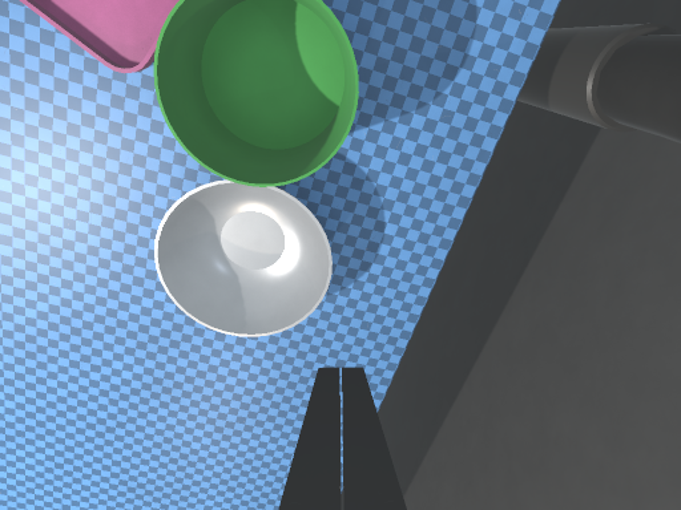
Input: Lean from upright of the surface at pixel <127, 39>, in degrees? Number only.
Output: 90
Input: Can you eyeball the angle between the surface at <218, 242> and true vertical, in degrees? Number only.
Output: 81
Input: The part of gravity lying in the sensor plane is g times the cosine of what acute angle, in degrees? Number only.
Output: 64
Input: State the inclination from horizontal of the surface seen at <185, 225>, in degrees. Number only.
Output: 55
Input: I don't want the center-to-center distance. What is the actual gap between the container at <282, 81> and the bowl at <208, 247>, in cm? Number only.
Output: 1
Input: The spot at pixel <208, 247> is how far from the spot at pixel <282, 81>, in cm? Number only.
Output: 18
